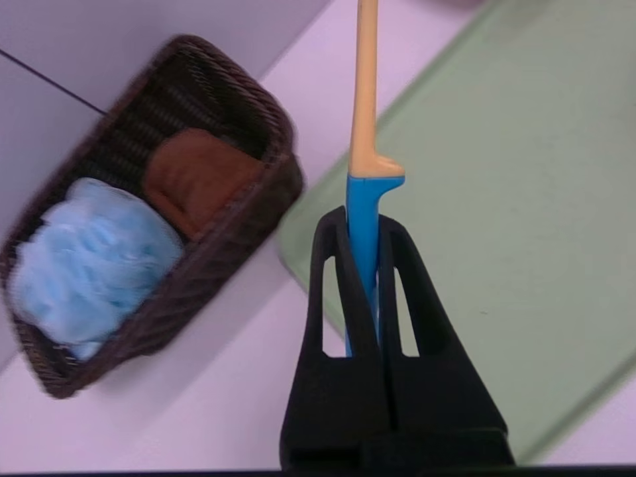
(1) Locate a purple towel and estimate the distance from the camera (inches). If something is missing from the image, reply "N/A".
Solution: N/A
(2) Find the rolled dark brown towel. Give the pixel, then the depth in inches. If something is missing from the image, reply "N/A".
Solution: (198, 175), 14.7 in
